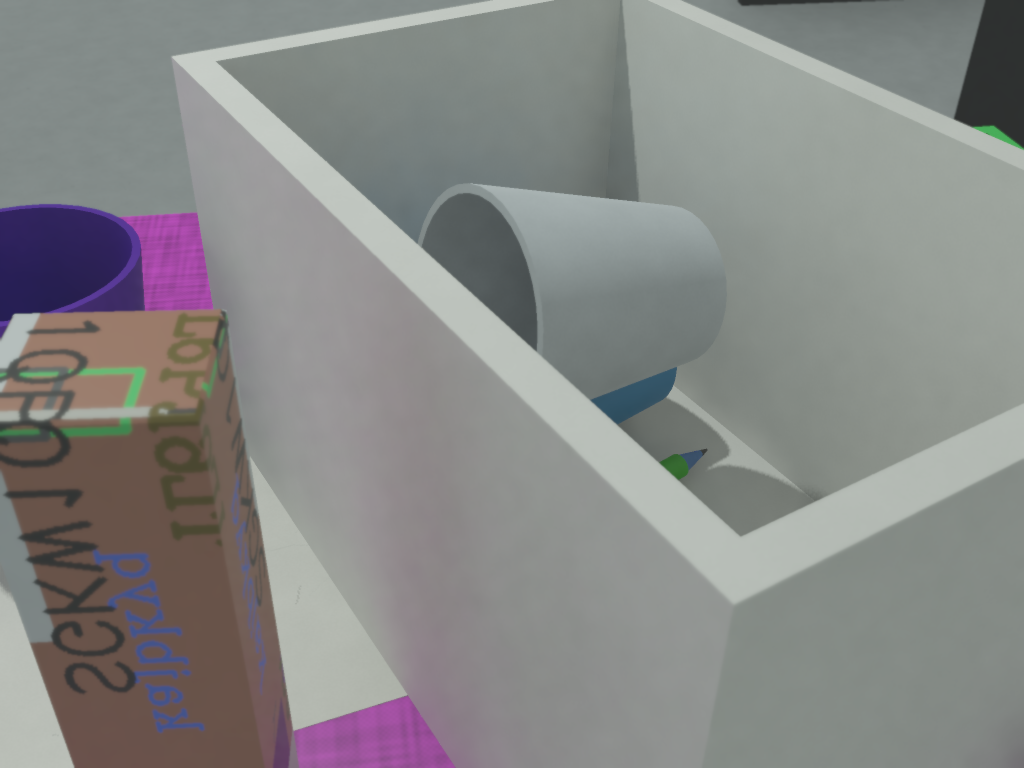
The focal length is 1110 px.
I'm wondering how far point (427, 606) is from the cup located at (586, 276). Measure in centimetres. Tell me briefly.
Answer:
Somewhere around 11.1 centimeters.
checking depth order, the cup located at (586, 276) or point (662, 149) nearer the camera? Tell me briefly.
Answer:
The cup located at (586, 276) is in front.
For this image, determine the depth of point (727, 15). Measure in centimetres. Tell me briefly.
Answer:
Maybe 340.7 centimeters.
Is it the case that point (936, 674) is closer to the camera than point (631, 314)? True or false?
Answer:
True
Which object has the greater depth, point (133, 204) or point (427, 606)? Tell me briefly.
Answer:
That's point (133, 204).
